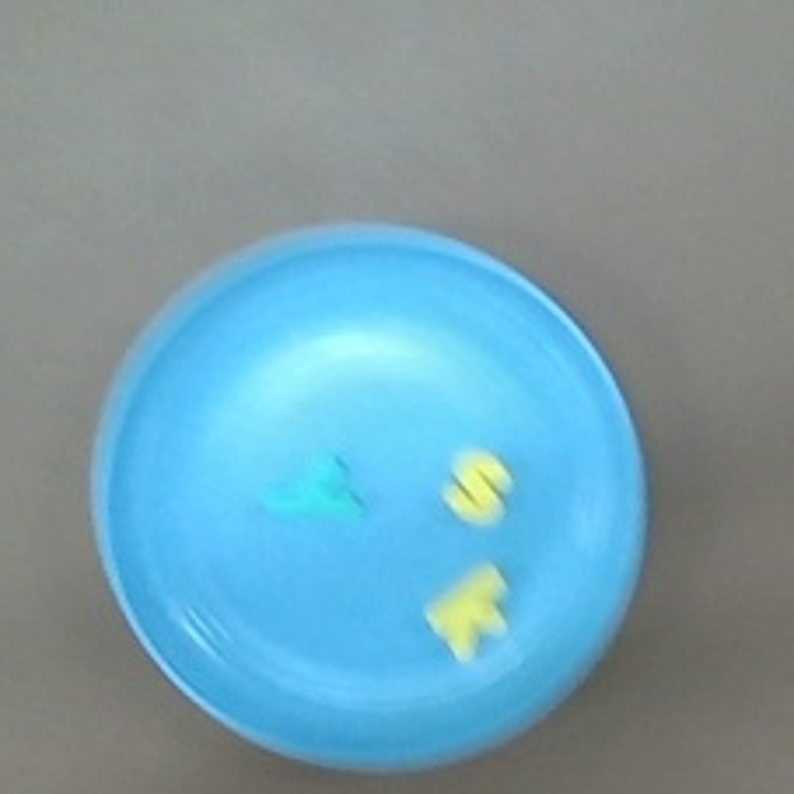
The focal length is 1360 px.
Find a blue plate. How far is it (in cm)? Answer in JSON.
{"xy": [372, 487], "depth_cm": 51.1}
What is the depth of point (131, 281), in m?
0.496
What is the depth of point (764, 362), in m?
0.510
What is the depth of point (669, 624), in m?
0.532
